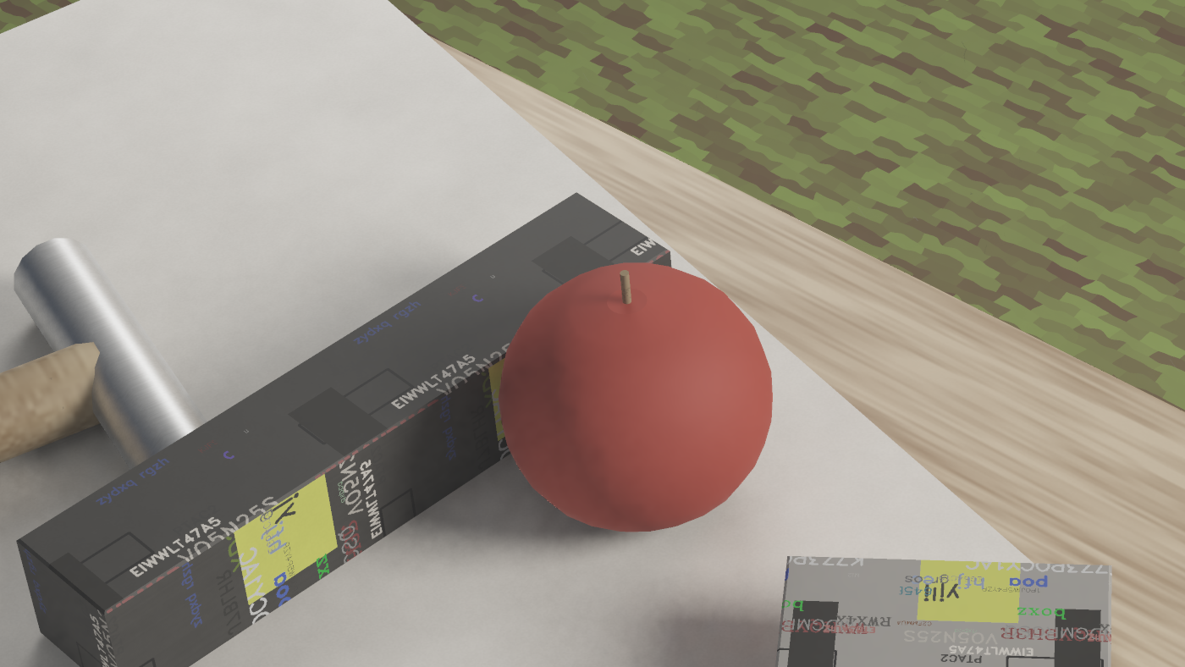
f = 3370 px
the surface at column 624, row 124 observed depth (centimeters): 217.0
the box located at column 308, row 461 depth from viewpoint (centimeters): 94.4
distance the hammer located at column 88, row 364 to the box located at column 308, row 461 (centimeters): 9.6
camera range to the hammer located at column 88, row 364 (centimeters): 100.4
